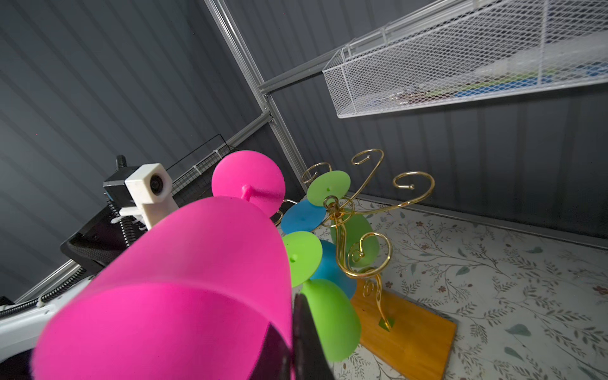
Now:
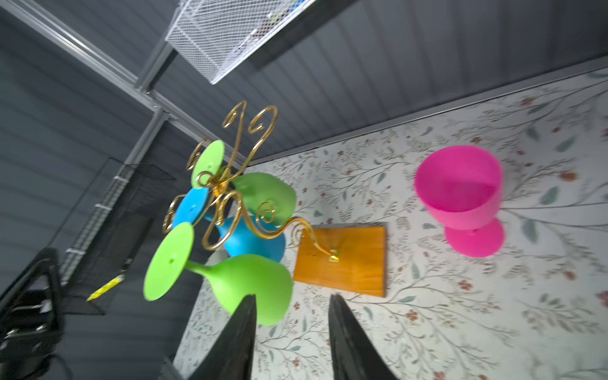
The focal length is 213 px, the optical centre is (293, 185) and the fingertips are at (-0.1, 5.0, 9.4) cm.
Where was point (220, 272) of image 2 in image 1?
[316, 290]
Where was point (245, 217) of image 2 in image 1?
[341, 248]
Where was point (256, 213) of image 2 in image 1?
[350, 250]
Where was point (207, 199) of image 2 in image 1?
[323, 220]
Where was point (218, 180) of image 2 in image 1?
[339, 207]
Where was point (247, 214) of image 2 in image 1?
[342, 246]
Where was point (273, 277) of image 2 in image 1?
[351, 318]
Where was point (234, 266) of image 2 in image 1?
[326, 289]
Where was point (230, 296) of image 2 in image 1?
[320, 318]
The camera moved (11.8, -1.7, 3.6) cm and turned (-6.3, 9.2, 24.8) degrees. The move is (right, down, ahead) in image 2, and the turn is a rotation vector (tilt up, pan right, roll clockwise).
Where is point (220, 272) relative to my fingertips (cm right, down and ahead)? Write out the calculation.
In image 1: (316, 290)
Lens distortion: small
With the camera's turn undone = (316, 290) rotated by (6.3, -9.2, -24.8) degrees = (317, 250)
Disparity in x = 317 - 220 = 97 px
Pixels from centre = 317 - 293 = 24 px
Depth = (focal length * move right - pixels from centre * move ahead) / disparity = (213 * 11.8 - 24 * 3.6) / 97 = (2513.4 - 86.4) / 97 = 2427 / 97 = 25.0 cm
Right of the camera ~ -8.5 cm
Down from the camera ~ 9.6 cm
From the fingertips = (right, down, depth) - fingertips = (-8.5, 9.6, 25.0) - (-0.1, 5.0, 9.4) = (-8.4, 4.6, 15.6) cm
Between the fingers? no
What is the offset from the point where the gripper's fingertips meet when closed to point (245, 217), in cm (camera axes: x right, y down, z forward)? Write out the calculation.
In image 1: (341, 248)
Lens distortion: small
With the camera's turn undone = (341, 248) rotated by (6.3, -9.2, -24.8) degrees = (322, 205)
Disparity in x = 322 - 245 = 77 px
Pixels from centre = 322 - 293 = 29 px
Depth = (focal length * move right - pixels from centre * move ahead) / disparity = (213 * 11.8 - 29 * 3.6) / 77 = (2513.4 - 104.4) / 77 = 2409 / 77 = 31.3 cm
Right of the camera ~ -6.9 cm
Down from the camera ~ 4.4 cm
From the fingertips = (right, down, depth) - fingertips = (-6.9, 4.4, 31.3) - (-0.1, 5.0, 9.4) = (-6.8, -0.6, 21.9) cm
Between the fingers? no
